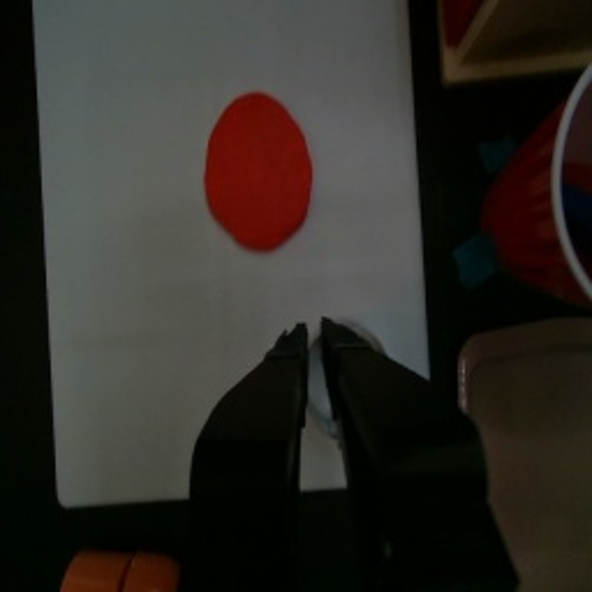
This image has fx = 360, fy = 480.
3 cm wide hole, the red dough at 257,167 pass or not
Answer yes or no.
no
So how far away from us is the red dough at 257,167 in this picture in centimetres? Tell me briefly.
The red dough at 257,167 sits 25.4 cm from the camera.
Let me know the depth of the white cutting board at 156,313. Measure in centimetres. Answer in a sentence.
In camera coordinates, the white cutting board at 156,313 has a depth of 25.7 cm.
